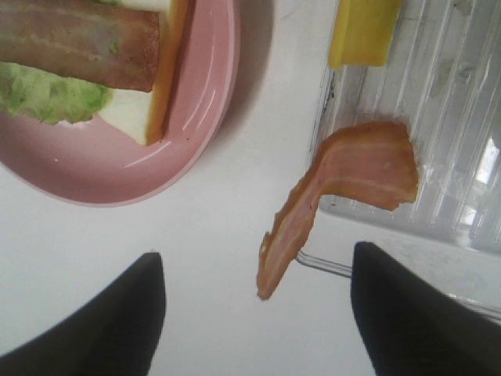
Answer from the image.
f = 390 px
If the gripper moves to the left, does it get farther from the strip at (x=364, y=164)? Reply YES or NO.
Answer:
YES
Which way across the photo must the pink plate at (x=86, y=164) be dragged so that it reaches the strip at (x=364, y=164)? Answer right or left.
Answer:
right
Can you tell me whether moving the gripper 10 centimetres forward would leave its fingertips short of the pink plate at (x=86, y=164)? Reply YES or NO.
Answer:
YES
